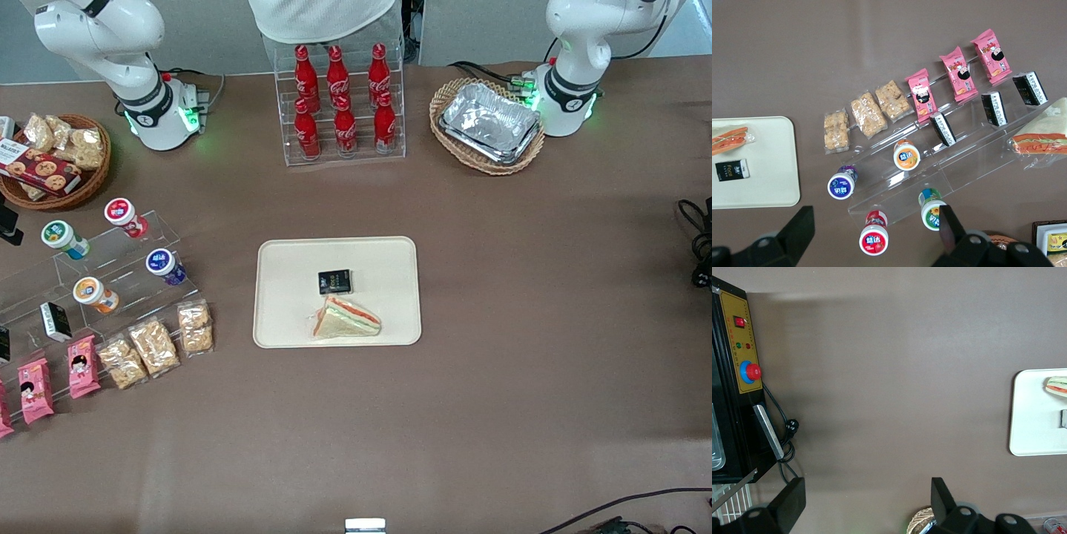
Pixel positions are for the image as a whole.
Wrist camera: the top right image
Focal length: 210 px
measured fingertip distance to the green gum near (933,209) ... 27.3 cm
